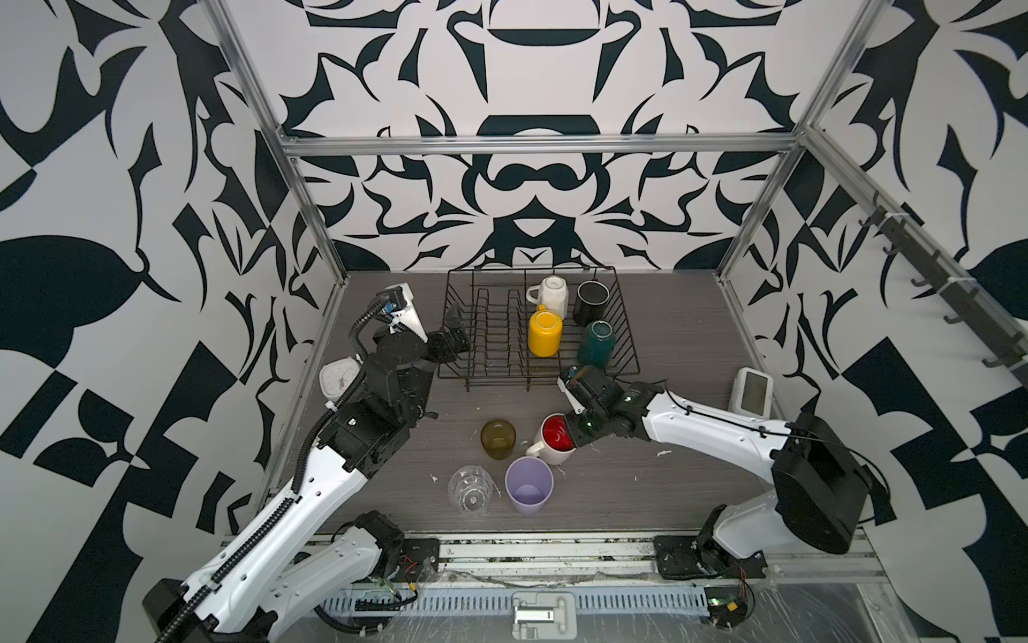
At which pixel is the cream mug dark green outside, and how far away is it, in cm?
(598, 336), 92.1 cm
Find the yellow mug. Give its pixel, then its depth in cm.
(545, 325), 95.8 cm
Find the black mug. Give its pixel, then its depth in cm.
(592, 297), 101.8 cm
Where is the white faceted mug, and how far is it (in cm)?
(553, 290), 101.2 cm
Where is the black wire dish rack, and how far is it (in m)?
(541, 322), 0.960 m
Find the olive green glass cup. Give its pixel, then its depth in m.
(498, 438), 0.895 m
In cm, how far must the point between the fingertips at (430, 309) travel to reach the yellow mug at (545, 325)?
34.3
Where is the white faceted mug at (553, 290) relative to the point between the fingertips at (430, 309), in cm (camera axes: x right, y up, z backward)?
23.9, 5.1, -31.9
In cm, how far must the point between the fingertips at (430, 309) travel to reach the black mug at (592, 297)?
47.0
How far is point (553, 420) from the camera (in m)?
0.846
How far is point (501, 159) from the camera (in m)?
1.010
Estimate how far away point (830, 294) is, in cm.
86.5
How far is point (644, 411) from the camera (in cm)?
59.2
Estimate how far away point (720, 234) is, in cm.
117.5
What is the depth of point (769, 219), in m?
1.087
